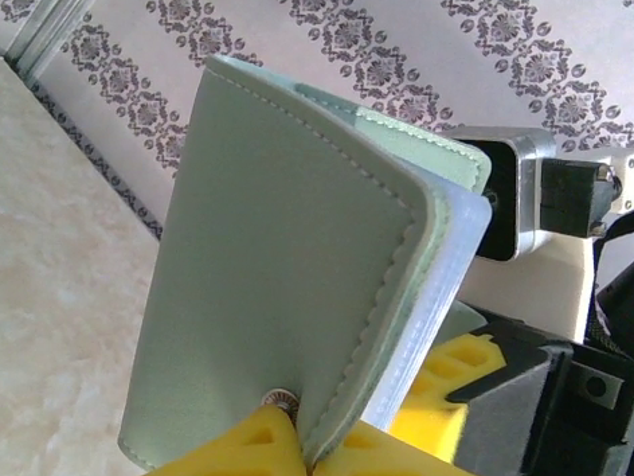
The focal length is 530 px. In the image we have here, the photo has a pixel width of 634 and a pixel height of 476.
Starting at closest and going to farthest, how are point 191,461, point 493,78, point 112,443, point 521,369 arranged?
point 191,461
point 521,369
point 112,443
point 493,78

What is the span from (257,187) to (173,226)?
0.094 ft

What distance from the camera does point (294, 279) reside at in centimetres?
9.7

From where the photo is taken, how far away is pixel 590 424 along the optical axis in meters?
0.163

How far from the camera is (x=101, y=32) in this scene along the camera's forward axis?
71.8 centimetres

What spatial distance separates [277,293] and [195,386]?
3.7 cm

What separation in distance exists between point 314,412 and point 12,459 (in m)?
0.377

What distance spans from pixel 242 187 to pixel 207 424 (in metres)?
0.055

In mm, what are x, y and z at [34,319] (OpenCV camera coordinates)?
(-249, 72, 456)

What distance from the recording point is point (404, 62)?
2.079 ft

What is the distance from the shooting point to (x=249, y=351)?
107 mm

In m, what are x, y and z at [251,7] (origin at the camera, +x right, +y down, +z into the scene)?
(-0.082, -0.288, 0.662)

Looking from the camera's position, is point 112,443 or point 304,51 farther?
point 304,51

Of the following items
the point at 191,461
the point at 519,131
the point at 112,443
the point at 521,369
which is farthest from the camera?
the point at 112,443

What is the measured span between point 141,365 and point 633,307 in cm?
19.1

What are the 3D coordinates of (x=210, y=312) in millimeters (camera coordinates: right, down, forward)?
(-23, 16, 115)

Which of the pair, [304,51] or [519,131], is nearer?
[519,131]

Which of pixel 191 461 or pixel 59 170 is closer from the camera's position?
pixel 191 461

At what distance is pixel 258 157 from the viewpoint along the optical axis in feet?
0.336

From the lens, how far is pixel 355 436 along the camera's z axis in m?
0.081

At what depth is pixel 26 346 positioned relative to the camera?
1.420ft

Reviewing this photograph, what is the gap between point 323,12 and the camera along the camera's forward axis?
0.644 metres

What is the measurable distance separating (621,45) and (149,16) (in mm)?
569
